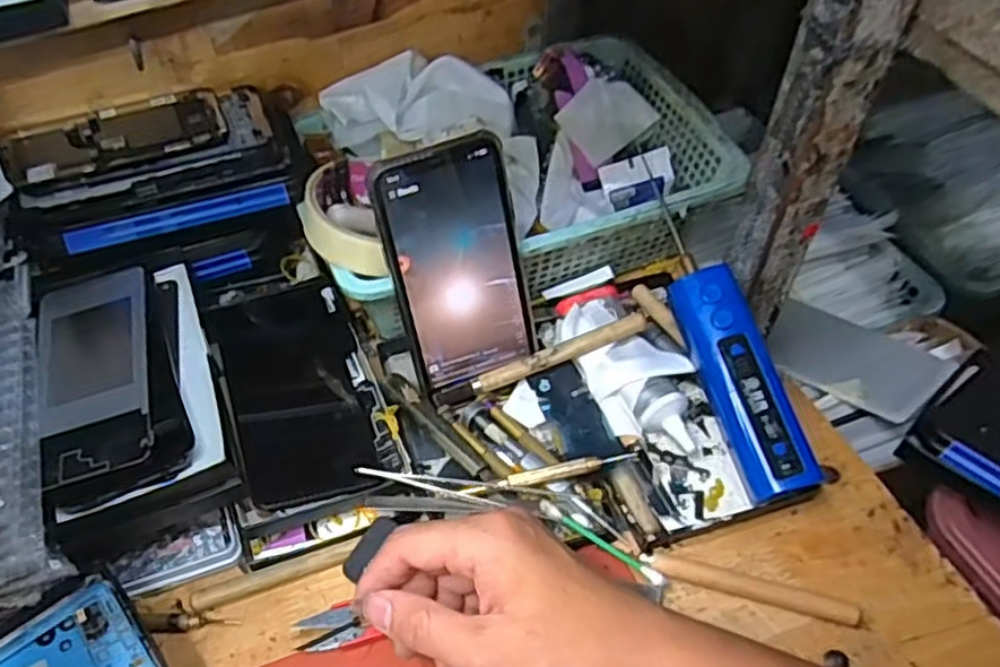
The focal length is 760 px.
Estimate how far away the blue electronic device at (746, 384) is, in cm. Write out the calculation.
Opposite edges: (693, 271), (792, 495)
True size ≈ 13.4 cm
Size in the image = sqrt((792 - 693)^2 + (495 - 271)^2) = 245 px
Distance from the camera = focal length * true size / size in the image = 760 * 13.4 / 245 = 41.6 cm
